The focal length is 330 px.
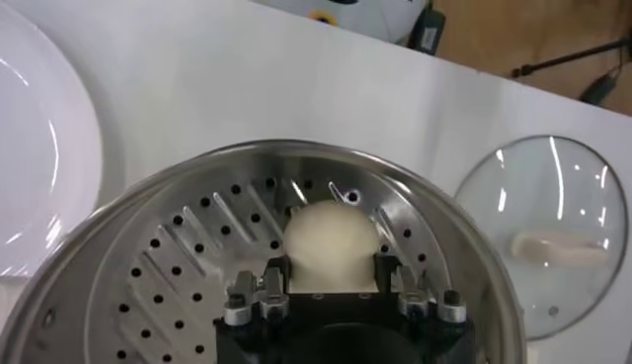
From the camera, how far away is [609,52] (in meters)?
1.26

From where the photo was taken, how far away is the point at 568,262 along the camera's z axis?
0.40 m

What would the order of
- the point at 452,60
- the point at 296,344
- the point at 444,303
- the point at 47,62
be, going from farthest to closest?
the point at 452,60
the point at 47,62
the point at 444,303
the point at 296,344

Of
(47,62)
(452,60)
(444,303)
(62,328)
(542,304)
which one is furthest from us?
(452,60)

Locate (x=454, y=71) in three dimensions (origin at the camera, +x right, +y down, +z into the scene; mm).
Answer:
(170, -143, 410)

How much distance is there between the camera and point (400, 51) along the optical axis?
39.4 centimetres

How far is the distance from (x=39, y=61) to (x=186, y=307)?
0.28m

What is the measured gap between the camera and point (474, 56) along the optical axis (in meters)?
1.18

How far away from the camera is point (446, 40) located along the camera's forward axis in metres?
1.16

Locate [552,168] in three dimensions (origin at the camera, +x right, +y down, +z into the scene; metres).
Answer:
(0.322, -0.024, 0.449)

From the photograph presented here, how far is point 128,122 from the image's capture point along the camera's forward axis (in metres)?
0.35

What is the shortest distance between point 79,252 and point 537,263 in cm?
51.6

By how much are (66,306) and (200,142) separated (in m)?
0.20

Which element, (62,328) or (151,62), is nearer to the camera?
(62,328)

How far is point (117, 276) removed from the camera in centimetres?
22.8

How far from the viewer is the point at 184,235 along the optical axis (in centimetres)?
23.3

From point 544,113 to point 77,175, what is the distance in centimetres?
56.9

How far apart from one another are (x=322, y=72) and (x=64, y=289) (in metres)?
0.31

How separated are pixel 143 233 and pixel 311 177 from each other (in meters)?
0.12

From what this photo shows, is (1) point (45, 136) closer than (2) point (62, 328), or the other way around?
(2) point (62, 328)

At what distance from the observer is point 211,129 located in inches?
14.32

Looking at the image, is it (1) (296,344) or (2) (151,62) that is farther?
(2) (151,62)

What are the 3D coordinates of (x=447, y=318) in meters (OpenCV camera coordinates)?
(0.057, 0.059, 0.145)
